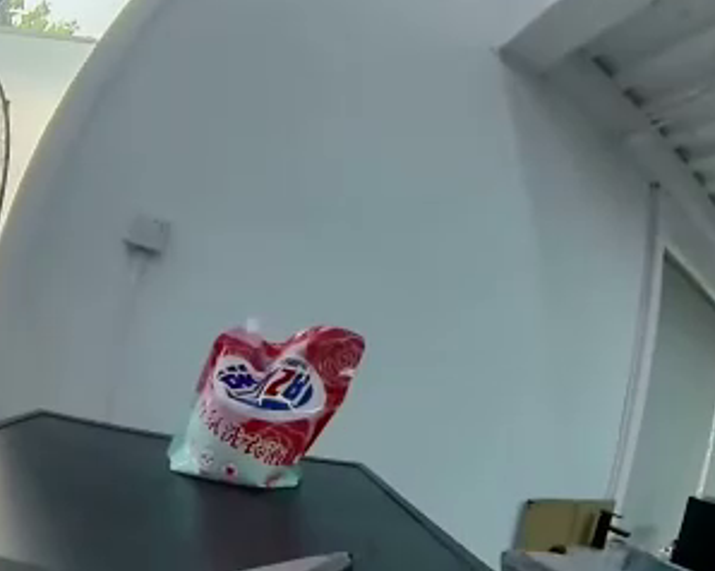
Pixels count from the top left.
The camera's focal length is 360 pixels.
From this vantage point, how far off is the spot at (399,176)? Answer in cm.
111.9 centimetres

From this vantage point, how far off is the spot at (584,334)? Answer in cm.
131.0 centimetres

From this vantage point, how far off is the spot at (166,457)? Answer in cm.
46.2 centimetres

From this vantage point, how far off is the spot at (236,473)? Answer in cm.
39.9 centimetres

From this vantage point, how far off is the spot at (226,315)? Answer in cm.
89.9 centimetres

From this vantage point, how far off is the spot at (531,397)? Answer in cm.
116.0 centimetres

distance camera the spot at (351,365)
Answer in cm.
51.9 centimetres

How far apart are the spot at (351,365) and the spot at (584,334) in real space, point to point? Answer in cm.
123.2 centimetres

